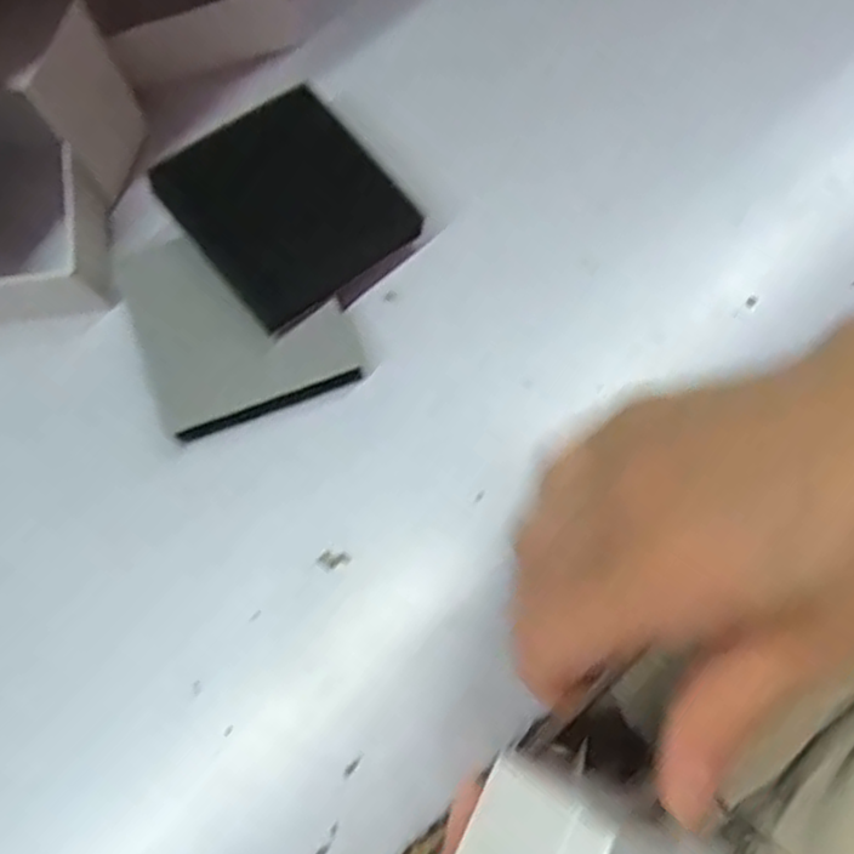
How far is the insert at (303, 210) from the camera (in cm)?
28.5
